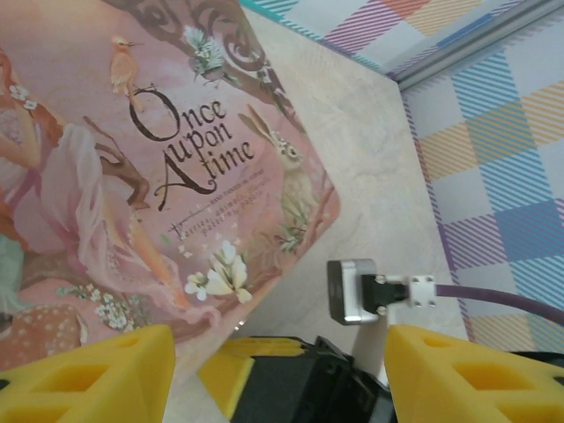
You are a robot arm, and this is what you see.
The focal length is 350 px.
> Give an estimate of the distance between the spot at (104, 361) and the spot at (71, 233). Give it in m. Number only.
0.076
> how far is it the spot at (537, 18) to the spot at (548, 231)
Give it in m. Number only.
0.332
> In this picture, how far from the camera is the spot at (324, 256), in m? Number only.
0.368
